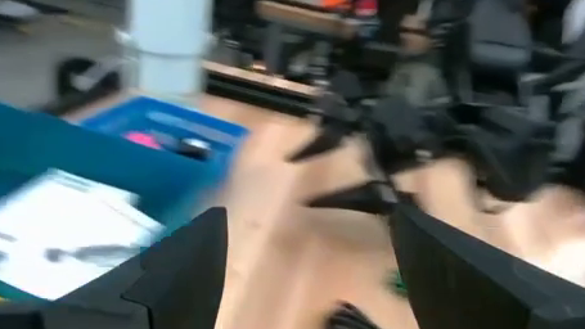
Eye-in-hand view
| the point at (138, 192) camera distance | 39.8 cm |
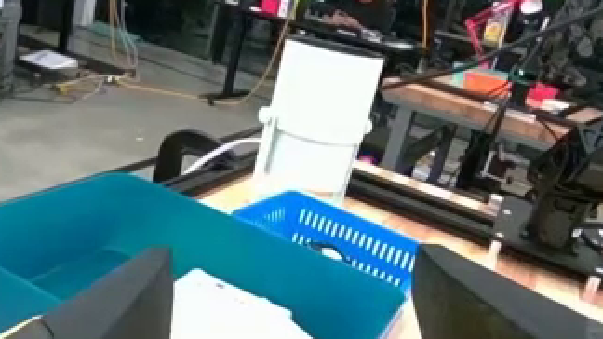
| the point at (142, 79) camera distance | 432.5 cm |
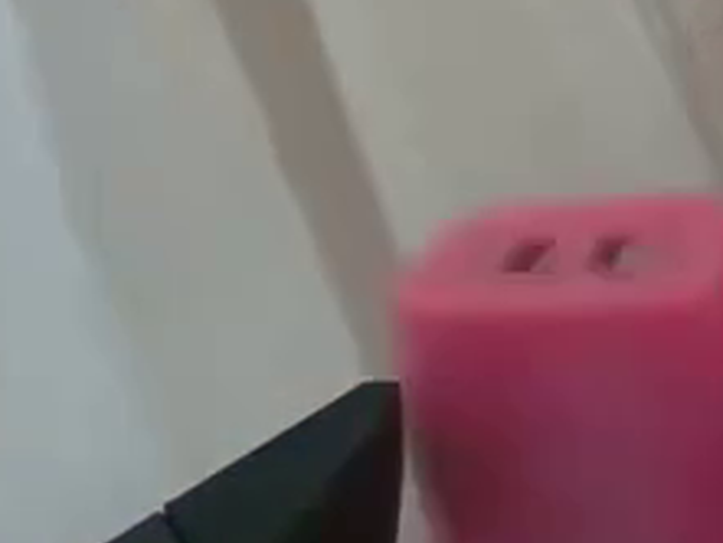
| the point at (233, 132) camera distance | 16.2 cm |
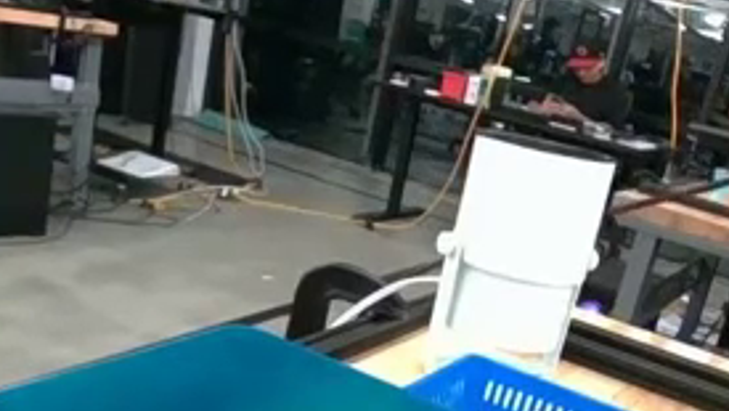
| the point at (261, 239) camera distance | 390.2 cm |
